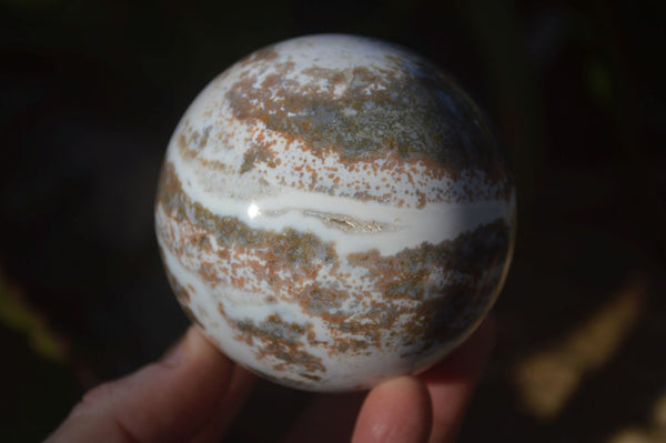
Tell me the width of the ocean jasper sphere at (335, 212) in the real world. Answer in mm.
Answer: 70 millimeters.
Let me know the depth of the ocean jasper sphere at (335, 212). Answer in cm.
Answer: 17.0 centimeters.
